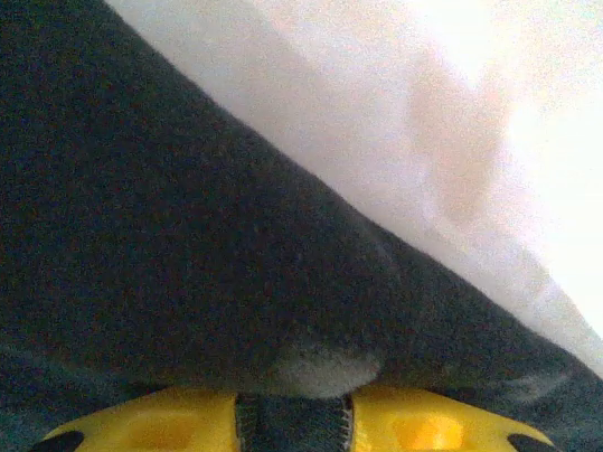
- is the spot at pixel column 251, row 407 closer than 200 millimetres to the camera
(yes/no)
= yes
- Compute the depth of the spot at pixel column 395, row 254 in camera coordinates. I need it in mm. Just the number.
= 83
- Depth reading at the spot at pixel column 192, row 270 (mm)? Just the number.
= 75
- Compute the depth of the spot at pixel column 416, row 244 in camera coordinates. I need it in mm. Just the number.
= 80
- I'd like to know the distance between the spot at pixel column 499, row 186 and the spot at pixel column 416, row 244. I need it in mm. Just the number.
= 17
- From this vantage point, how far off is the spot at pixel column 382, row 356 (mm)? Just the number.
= 79
